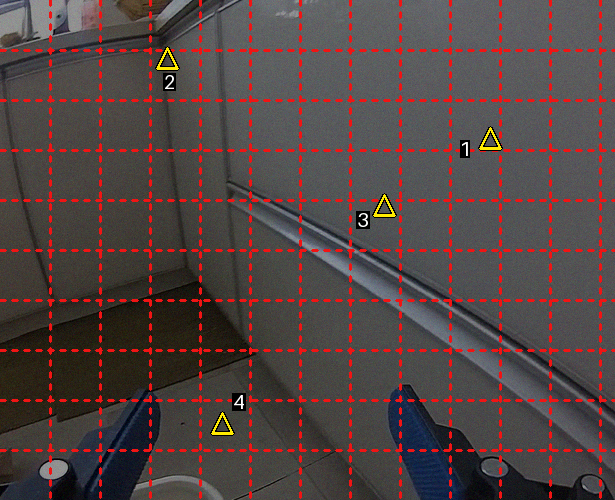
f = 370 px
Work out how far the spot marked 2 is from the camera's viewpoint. around 0.771 m
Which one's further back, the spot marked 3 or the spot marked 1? the spot marked 3
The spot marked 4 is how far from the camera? around 0.636 m
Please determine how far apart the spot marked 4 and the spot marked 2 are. around 0.822 m
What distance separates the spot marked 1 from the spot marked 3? around 0.122 m
